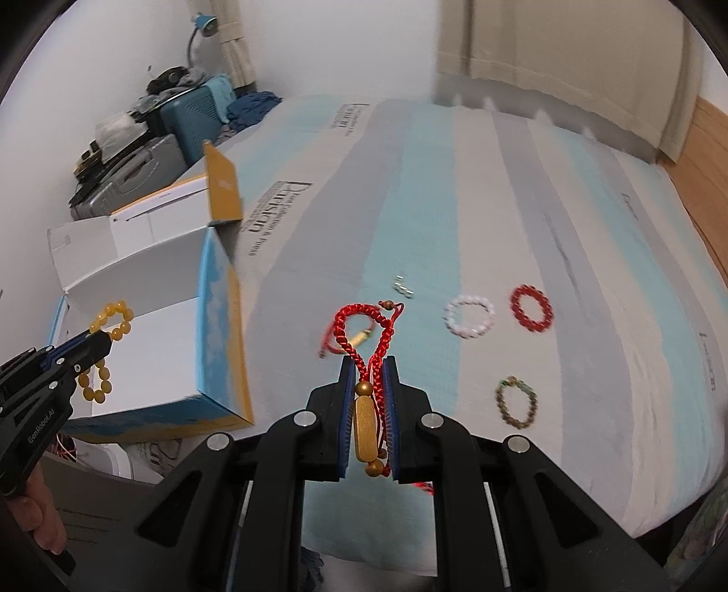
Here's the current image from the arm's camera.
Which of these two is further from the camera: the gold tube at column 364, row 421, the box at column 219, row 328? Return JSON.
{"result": "box"}
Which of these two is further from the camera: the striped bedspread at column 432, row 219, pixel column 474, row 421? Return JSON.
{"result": "striped bedspread at column 432, row 219"}
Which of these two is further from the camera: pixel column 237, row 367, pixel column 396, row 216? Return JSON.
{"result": "pixel column 396, row 216"}
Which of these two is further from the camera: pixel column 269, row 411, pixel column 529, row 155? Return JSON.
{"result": "pixel column 529, row 155"}
